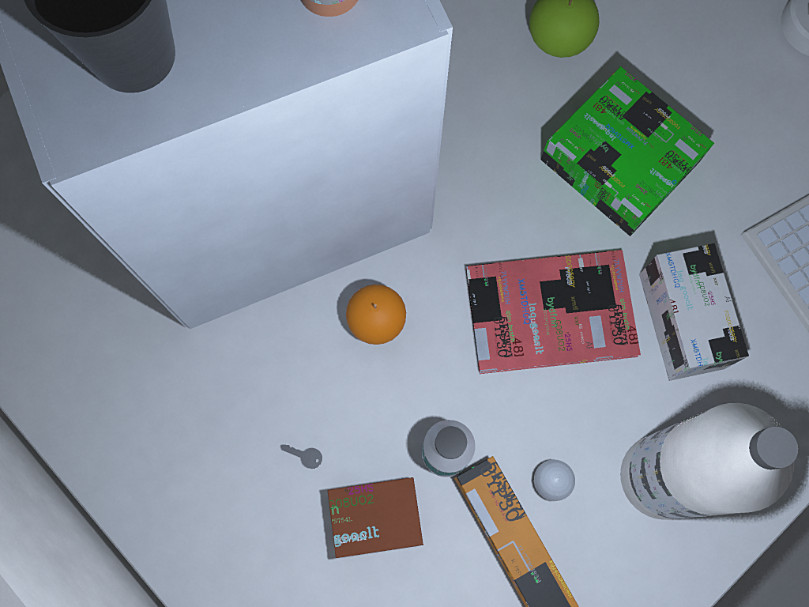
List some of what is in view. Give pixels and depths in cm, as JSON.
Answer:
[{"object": "book", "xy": [551, 311], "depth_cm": 101.8}]

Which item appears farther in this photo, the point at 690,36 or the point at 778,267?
the point at 690,36

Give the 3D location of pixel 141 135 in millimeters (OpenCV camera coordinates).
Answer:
(-174, -111, 623)

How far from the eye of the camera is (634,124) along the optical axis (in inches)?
40.41

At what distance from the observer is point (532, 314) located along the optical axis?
1018mm

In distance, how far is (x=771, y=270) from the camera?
1.031 metres

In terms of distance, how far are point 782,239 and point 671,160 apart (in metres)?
0.154

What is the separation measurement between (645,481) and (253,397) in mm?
411

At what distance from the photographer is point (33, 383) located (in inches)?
39.72

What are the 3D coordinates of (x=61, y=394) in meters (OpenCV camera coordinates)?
(-0.366, 0.097, 1.006)

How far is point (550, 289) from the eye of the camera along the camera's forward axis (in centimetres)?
102.4

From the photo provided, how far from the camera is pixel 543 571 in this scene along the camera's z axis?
930 millimetres

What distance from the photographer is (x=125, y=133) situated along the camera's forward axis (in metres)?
0.624

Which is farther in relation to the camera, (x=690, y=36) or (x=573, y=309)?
(x=690, y=36)

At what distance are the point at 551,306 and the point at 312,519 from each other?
34.0 cm

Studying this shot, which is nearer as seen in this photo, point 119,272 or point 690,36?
point 119,272

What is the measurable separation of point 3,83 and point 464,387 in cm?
123.9

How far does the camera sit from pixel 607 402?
39.64 inches
